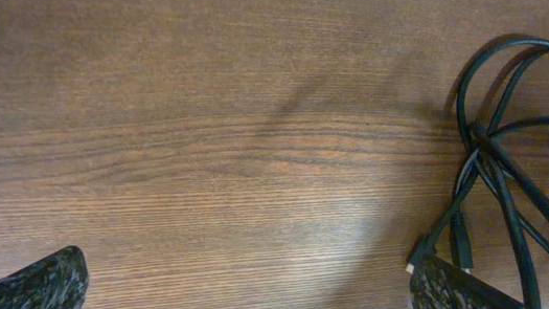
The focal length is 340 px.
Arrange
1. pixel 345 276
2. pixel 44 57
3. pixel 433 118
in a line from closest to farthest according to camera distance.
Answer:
pixel 44 57 < pixel 345 276 < pixel 433 118

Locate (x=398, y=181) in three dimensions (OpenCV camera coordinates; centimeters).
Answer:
(9.7, 2.1, 27.3)

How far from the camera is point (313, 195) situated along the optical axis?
25.3 cm

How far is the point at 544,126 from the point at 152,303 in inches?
14.09

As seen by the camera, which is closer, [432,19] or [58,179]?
[58,179]

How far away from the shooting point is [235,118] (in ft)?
0.781

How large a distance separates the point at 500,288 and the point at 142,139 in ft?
1.030

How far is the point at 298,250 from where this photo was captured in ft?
0.817

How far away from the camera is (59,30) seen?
20.8cm

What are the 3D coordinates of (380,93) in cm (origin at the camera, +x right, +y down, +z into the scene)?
(8.2, -4.8, 27.0)

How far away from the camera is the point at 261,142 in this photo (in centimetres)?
24.3

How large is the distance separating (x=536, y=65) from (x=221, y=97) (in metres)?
0.287

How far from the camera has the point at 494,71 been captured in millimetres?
301

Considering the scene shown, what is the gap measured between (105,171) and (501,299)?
0.212 m

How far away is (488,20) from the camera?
301mm

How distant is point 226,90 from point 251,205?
0.083 m

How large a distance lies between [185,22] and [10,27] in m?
0.108

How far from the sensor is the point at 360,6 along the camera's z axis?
267 millimetres

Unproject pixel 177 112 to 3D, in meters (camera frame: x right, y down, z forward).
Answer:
(-0.066, -0.028, 0.227)

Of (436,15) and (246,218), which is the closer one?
(246,218)

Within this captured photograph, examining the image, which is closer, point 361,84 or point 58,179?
point 58,179

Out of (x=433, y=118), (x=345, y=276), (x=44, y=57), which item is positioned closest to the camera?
(x=44, y=57)

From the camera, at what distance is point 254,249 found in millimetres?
240
